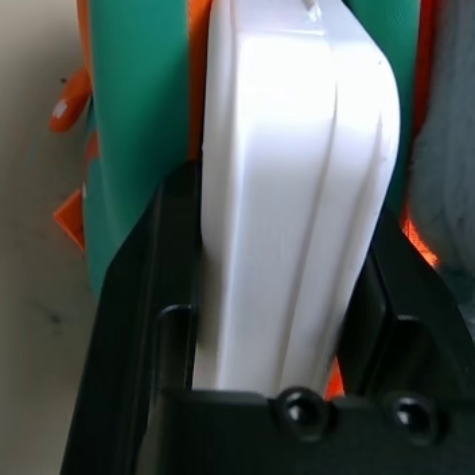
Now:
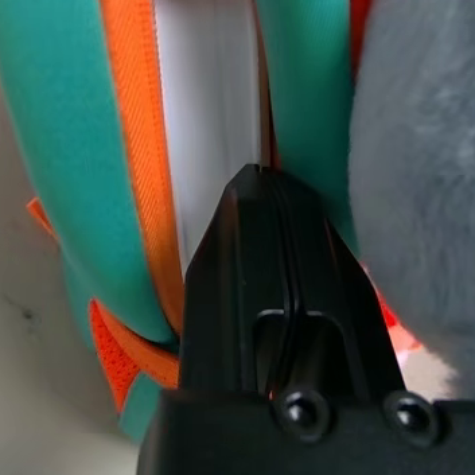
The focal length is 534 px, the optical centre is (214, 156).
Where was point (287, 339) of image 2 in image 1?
moved
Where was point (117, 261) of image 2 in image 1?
hidden
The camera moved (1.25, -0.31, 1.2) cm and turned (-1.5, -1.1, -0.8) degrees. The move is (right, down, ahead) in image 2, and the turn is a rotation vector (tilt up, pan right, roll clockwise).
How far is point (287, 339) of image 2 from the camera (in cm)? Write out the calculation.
Same point in image 1: it moved, so can't triangulate
Depth by eye: about 8.6 cm
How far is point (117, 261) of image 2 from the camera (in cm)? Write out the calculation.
Same point in image 1: hidden, so can't triangulate
Depth by eye: about 11.0 cm
